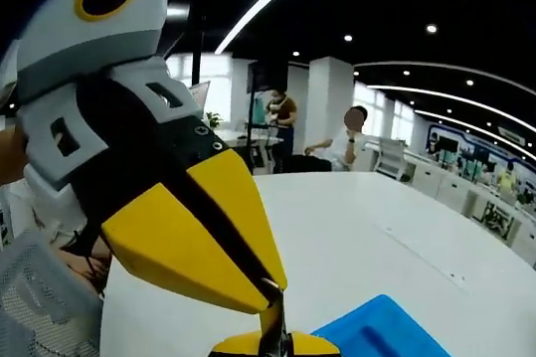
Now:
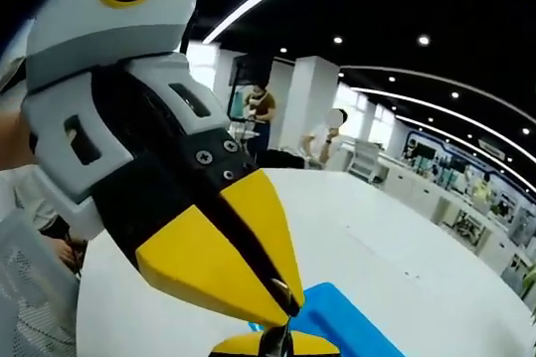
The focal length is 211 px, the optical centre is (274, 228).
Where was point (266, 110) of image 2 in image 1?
[287, 115]
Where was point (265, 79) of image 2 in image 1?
[282, 83]
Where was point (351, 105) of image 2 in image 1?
[370, 104]
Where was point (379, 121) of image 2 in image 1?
[399, 118]
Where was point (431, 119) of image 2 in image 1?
[449, 111]
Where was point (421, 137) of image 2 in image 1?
[442, 130]
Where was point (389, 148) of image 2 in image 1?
[412, 144]
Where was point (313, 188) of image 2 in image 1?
[347, 190]
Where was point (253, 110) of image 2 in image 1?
[274, 115]
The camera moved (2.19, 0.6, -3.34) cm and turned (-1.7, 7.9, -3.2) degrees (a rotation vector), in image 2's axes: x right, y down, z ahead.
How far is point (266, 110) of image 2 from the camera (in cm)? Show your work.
Match in image 1: (287, 115)
Lens distortion: too large to triangulate
Estimated depth: about 229.6 cm
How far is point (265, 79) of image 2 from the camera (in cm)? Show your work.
Match in image 1: (282, 83)
Lens distortion: too large to triangulate
Estimated depth: about 144.8 cm
